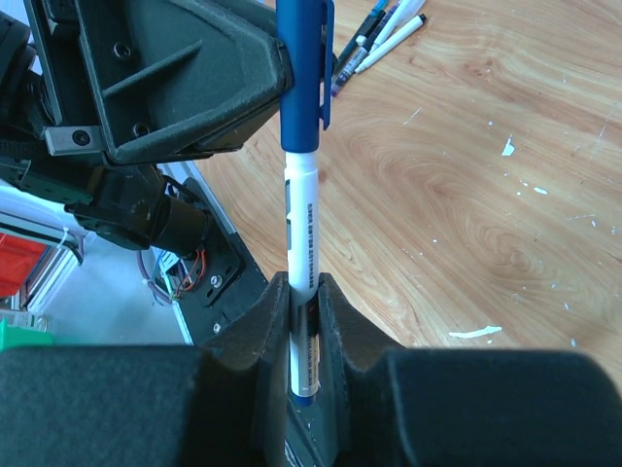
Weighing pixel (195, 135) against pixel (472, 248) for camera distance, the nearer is pixel (195, 135).
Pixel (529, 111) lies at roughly 0.278 m from the camera.
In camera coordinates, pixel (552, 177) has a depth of 0.254 m.
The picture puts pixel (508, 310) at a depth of 0.244 m.
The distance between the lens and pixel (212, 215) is 0.467 m.
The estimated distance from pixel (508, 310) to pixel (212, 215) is 0.342 m.
